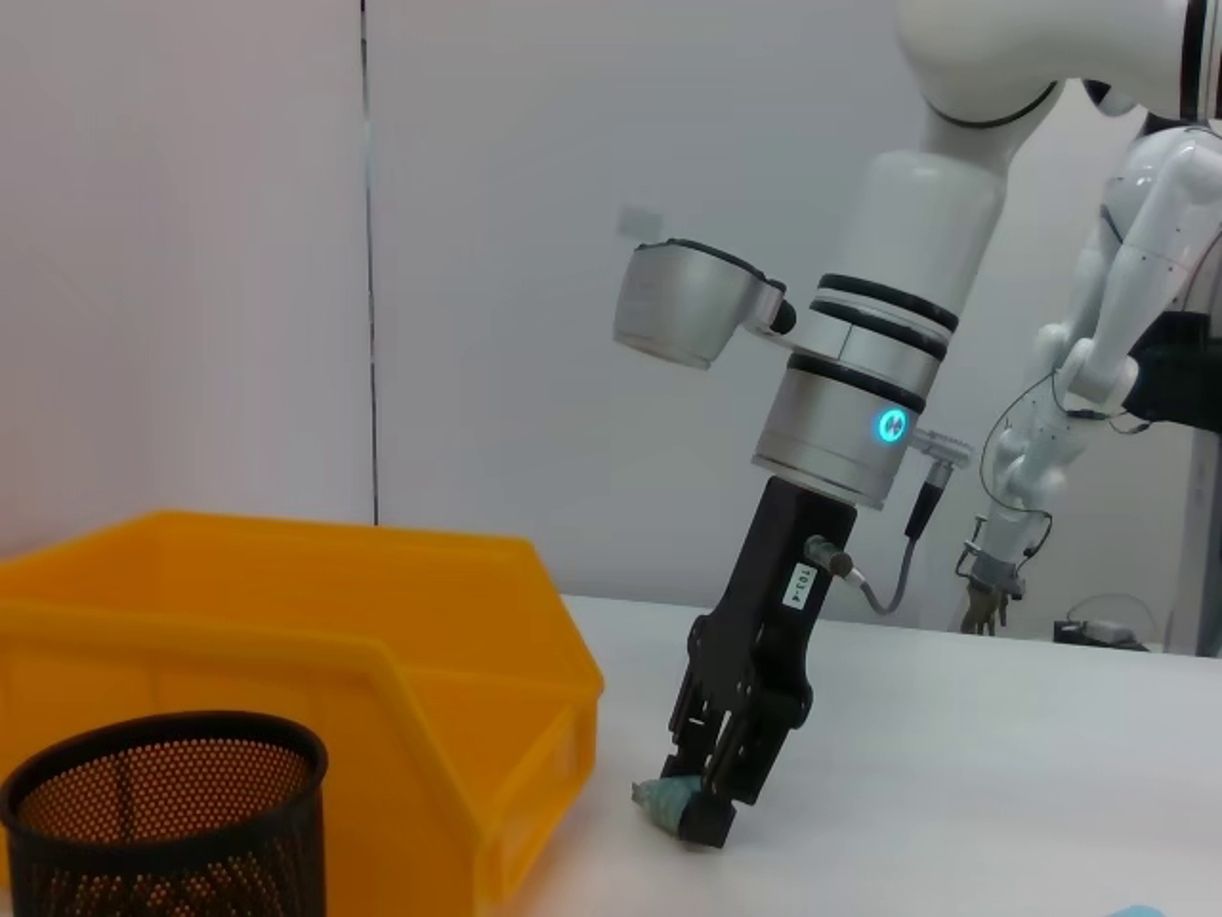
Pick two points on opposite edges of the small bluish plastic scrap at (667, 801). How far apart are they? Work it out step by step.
Real size ≈ 2.2 cm
Endpoints: (667, 778), (667, 831)
Apparent size = 831 − 778 = 53 px
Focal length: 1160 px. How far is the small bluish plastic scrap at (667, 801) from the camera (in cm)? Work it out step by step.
Depth = focal length × real size / apparent size = 1160 × 2.2 / 53 = 48.2 cm
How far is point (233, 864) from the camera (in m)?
0.285
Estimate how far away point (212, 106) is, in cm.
64.6
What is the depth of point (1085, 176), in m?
2.343
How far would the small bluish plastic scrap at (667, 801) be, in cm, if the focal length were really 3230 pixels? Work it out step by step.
Depth = focal length × real size / apparent size = 3230 × 2.2 / 53 = 134.1 cm
